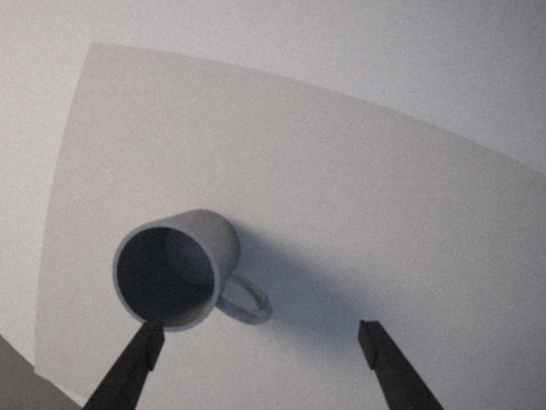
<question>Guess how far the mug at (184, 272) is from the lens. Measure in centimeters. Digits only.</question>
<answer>28.7</answer>
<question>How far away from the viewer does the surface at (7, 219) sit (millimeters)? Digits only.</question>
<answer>296</answer>
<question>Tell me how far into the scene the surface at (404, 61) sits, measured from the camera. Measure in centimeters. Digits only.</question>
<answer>27.7</answer>
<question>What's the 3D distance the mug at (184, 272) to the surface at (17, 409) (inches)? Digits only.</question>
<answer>20.5</answer>
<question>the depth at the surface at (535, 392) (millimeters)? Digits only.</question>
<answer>288</answer>
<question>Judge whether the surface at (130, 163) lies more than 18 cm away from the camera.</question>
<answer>Yes.</answer>
